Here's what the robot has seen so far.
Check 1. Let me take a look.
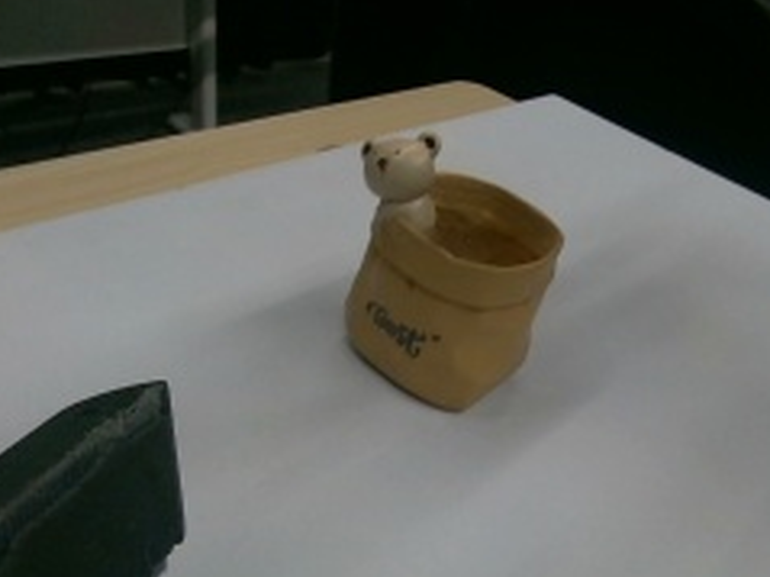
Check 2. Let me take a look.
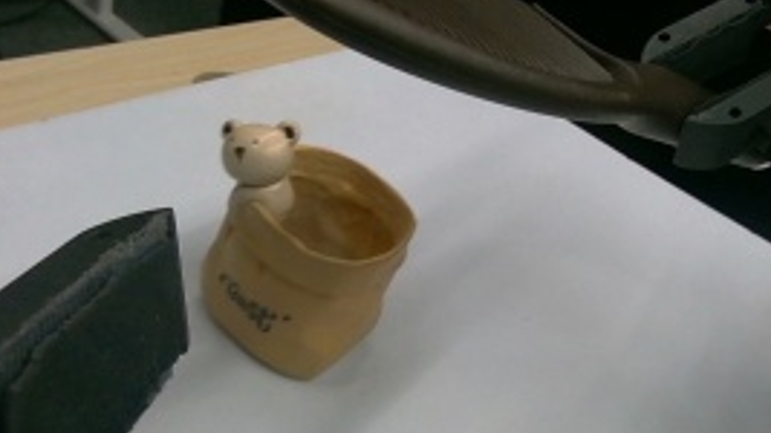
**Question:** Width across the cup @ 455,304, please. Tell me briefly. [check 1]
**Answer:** Maybe 2.9 inches.

